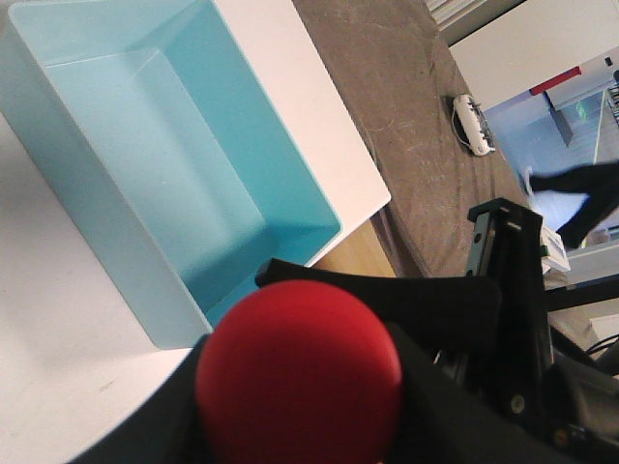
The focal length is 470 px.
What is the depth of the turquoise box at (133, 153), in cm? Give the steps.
Real size ≈ 25.1 cm
Endpoints: (61, 201), (254, 75)
Size in the image = √((254 - 61)² + (201 - 75)²) = 230 px
Distance from the camera = focal length · real size / size in the image = 470 · 25.1 / 230 = 51.3 cm
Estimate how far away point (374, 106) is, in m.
1.054
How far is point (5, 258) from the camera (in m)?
0.396
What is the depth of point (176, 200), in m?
0.538
